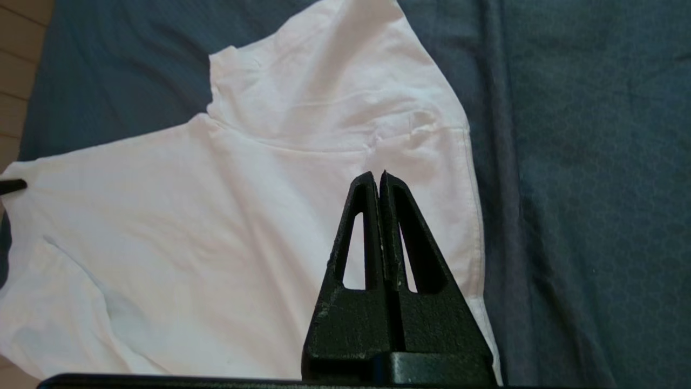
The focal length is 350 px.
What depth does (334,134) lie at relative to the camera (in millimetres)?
277

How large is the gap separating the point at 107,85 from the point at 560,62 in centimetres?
52.8

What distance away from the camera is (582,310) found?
0.185 meters

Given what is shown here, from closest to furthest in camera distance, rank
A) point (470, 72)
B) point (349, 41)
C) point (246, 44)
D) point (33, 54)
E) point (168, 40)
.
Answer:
point (470, 72), point (349, 41), point (246, 44), point (168, 40), point (33, 54)

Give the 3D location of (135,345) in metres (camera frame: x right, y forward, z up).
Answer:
(-0.215, 0.351, -0.152)

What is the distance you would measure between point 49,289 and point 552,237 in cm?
55.4

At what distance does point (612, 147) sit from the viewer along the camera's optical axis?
0.200 meters

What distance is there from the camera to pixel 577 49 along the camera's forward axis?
217 millimetres

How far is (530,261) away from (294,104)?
0.217 meters

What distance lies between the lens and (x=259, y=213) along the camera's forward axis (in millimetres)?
287

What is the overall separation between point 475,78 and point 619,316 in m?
0.163

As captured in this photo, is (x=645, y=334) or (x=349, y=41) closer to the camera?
(x=645, y=334)

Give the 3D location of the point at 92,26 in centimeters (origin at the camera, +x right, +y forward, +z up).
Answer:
(-37.6, 50.7, 24.9)

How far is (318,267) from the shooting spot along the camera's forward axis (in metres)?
0.258

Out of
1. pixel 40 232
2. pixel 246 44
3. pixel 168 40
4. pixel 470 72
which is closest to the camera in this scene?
pixel 470 72

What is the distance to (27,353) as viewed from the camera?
1.393 feet

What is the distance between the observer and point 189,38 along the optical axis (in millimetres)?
395

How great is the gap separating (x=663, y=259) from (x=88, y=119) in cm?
62.6

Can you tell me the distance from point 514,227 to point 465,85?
0.100 m

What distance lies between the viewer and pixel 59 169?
19.35 inches

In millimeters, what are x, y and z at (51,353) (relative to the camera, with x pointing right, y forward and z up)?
(-348, 405, -185)

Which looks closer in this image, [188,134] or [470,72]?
[470,72]

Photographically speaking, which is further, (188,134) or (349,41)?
(188,134)
